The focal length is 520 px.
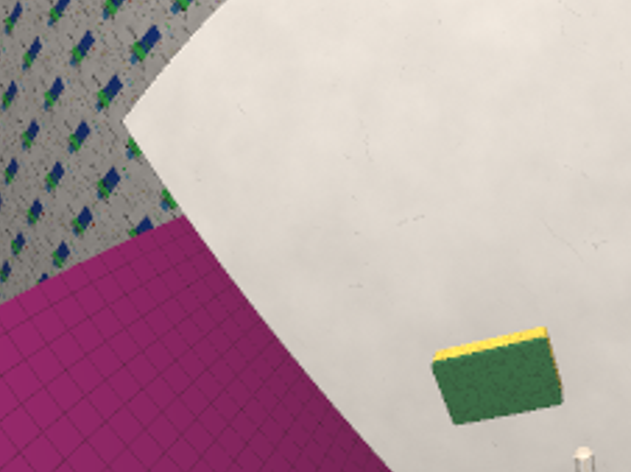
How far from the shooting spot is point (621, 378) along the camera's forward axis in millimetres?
354

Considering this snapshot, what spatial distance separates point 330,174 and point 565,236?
0.18 meters

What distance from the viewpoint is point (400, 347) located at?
42.6cm

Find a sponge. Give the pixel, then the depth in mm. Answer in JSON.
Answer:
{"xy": [498, 375], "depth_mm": 371}

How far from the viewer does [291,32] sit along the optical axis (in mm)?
393

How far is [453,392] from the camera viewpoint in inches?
15.35

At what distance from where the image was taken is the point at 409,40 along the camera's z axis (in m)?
0.36

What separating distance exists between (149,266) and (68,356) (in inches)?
9.75

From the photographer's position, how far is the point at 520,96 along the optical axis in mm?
338

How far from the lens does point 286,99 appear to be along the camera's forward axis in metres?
0.41

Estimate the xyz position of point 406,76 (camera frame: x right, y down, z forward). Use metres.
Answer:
(0.061, -0.117, 0.367)

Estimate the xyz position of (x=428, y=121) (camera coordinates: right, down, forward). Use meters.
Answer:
(0.079, -0.084, 0.369)

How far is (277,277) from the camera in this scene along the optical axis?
45.5 centimetres
